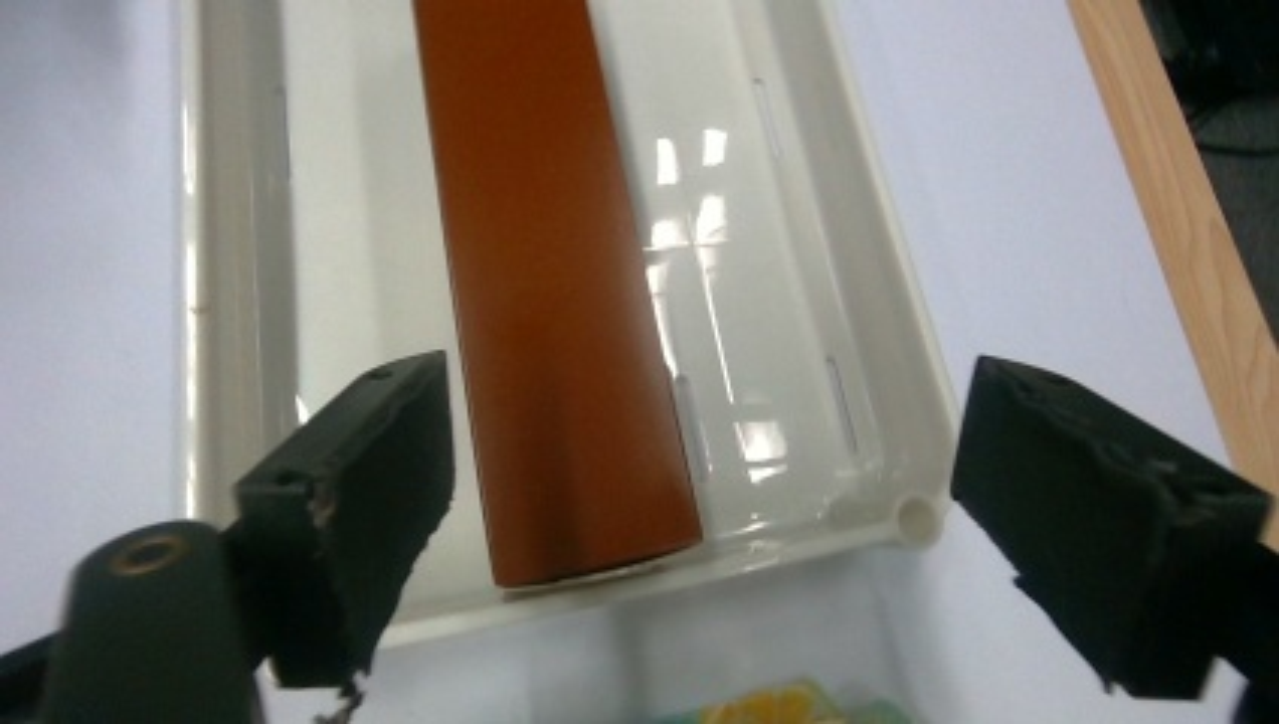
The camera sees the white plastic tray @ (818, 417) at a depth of 0.224 m.
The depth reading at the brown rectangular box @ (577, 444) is 0.149 m.
